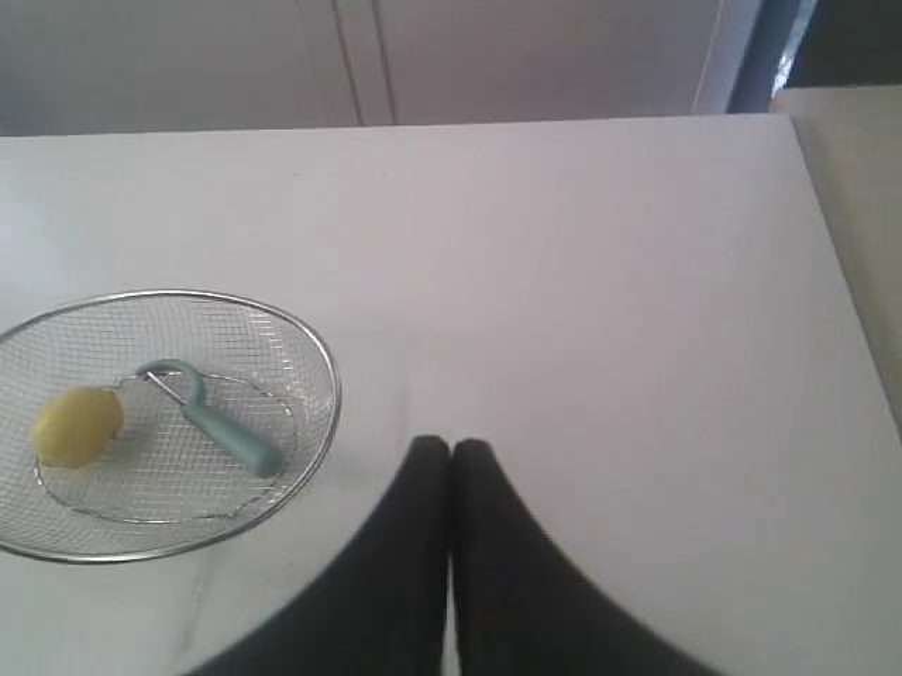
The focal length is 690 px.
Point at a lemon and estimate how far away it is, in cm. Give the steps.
Position in the image: (73, 430)
Opposite edges: (57, 397), (97, 458)
Span in the image = √((97 - 57)² + (458 - 397)²) = 73 px
Actual span ≈ 5.4 cm
Distance = focal length · actual span / span in the image = 690 · 5.4 / 73 = 51.0 cm
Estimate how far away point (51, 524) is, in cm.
54.6
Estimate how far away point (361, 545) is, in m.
0.080
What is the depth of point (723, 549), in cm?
47.3
